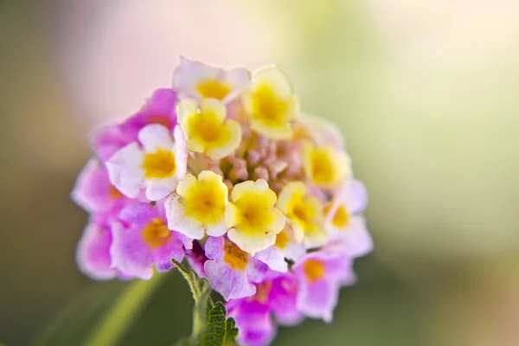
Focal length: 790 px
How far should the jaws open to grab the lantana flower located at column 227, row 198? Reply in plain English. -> A gripper closing on the lantana flower located at column 227, row 198 needs an opening of about 2.9 cm.
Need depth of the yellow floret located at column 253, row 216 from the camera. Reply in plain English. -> The depth of the yellow floret located at column 253, row 216 is 7.4 cm.
